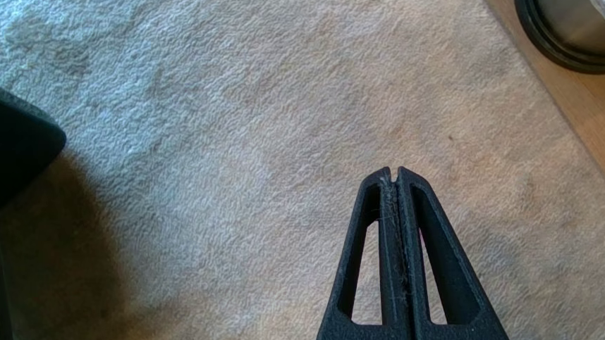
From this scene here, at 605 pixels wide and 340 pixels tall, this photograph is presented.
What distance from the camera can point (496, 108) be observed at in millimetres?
617

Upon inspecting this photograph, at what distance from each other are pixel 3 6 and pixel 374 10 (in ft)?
1.67

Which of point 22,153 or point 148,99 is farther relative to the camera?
point 148,99

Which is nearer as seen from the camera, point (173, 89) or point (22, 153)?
point (22, 153)

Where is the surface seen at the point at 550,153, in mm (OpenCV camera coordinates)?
(342, -23, 605)

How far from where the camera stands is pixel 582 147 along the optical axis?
601mm

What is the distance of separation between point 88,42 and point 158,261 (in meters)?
0.32

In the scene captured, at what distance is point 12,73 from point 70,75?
8.2cm

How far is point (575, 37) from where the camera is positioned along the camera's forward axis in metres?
0.58

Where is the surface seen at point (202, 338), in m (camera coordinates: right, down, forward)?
(-0.138, 0.235, 0.636)

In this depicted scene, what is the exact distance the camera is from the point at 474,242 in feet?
1.99

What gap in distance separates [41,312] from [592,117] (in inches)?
32.05

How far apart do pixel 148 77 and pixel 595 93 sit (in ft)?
2.03

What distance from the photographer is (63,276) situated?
66.5cm

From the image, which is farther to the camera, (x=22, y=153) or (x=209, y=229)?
(x=209, y=229)

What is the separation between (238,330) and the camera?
63.1cm

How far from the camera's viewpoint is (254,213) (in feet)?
2.10

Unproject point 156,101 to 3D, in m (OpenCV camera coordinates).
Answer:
(-0.197, -0.091, 0.665)

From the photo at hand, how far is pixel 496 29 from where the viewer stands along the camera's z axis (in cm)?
62.6

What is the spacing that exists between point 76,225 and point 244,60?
32.5 cm

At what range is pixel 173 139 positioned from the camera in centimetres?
65.8
